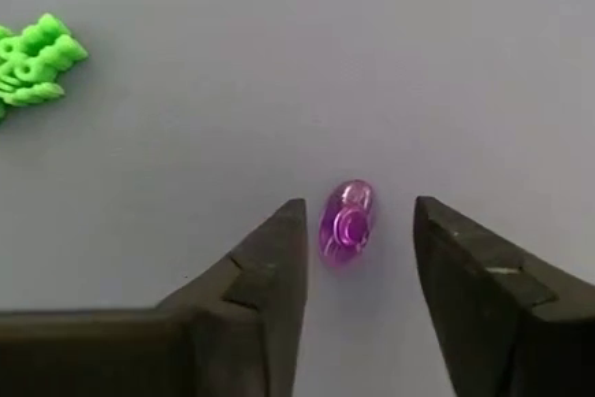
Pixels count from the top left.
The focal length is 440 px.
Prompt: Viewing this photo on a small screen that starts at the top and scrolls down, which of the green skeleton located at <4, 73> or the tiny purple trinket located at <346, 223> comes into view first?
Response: the green skeleton

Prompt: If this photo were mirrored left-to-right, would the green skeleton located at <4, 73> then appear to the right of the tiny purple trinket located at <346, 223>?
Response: yes

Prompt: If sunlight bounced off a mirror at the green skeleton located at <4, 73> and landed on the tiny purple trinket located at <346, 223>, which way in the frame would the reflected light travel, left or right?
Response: right

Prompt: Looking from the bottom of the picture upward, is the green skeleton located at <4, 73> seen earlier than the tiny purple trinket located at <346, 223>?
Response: no

